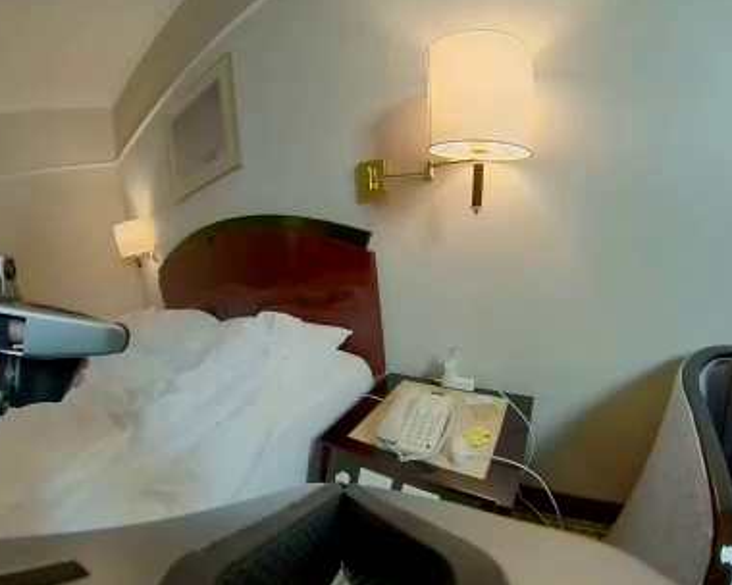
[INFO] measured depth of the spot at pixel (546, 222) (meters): 0.72
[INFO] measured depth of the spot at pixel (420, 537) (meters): 0.06
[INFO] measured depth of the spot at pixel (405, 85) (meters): 0.83
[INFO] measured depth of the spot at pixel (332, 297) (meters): 1.13
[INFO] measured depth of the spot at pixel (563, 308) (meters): 0.74
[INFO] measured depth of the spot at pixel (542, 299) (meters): 0.76
